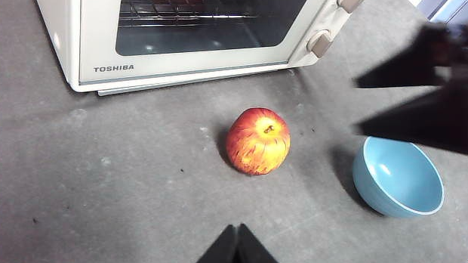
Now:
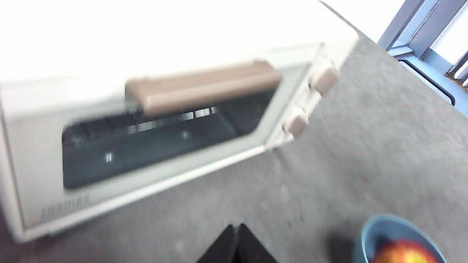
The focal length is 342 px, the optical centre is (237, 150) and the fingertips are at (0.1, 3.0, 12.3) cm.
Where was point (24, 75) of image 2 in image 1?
out of view
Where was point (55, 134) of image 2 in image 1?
out of view
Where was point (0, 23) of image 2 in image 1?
out of view
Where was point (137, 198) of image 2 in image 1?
[170, 83]
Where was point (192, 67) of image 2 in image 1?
out of view
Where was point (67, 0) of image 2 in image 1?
out of view
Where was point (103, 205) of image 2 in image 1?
[143, 80]
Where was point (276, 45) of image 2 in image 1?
out of view
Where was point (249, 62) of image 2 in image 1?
out of view
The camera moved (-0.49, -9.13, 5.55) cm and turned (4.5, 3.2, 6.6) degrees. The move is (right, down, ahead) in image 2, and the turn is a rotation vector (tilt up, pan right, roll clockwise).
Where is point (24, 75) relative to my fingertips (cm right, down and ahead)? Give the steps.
Same point in image 1: out of view, so can't triangulate
Estimated depth ≈ 19.0 cm
Right of the camera = (x - centre x) * depth / focal length = (24 - 237) * 19.0 / 342 = -11.8 cm
Down from the camera = (y - centre y) * depth / focal length = (75 - 150) * 19.0 / 342 = -4.2 cm
Offset = (right, down, depth) - fingertips = (-11.8, -4.2, 19.0) - (0.1, 3.0, 12.3) = (-11.9, -7.2, 6.7) cm
Between the fingers? no
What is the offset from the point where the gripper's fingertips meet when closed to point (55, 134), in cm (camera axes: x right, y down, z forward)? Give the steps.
Same point in image 1: out of view, so can't triangulate
Estimated depth ≈ 23.5 cm
Right of the camera = (x - centre x) * depth / focal length = (55 - 237) * 23.5 / 342 = -12.5 cm
Down from the camera = (y - centre y) * depth / focal length = (134 - 150) * 23.5 / 342 = -1.1 cm
Offset = (right, down, depth) - fingertips = (-12.5, -1.1, 23.5) - (0.1, 3.0, 12.3) = (-12.6, -4.1, 11.2) cm
Between the fingers? no
